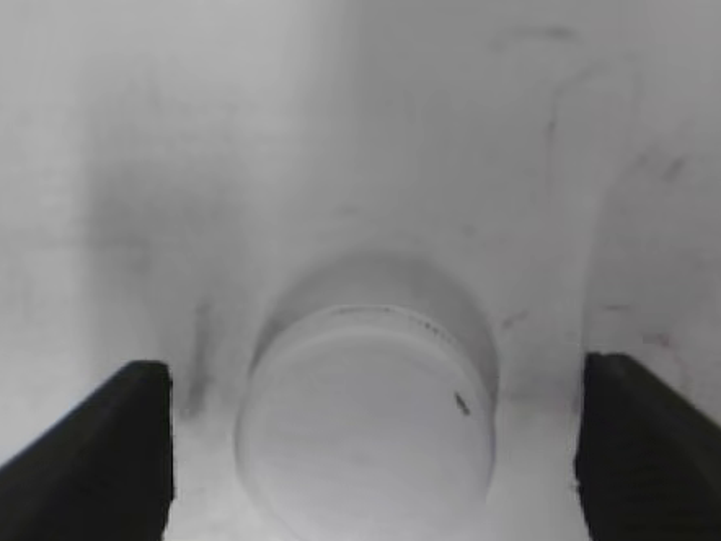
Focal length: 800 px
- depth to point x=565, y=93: 4 inches
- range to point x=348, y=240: 5 inches
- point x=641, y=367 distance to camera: 4 inches
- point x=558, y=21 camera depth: 4 inches
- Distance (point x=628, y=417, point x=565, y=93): 2 inches
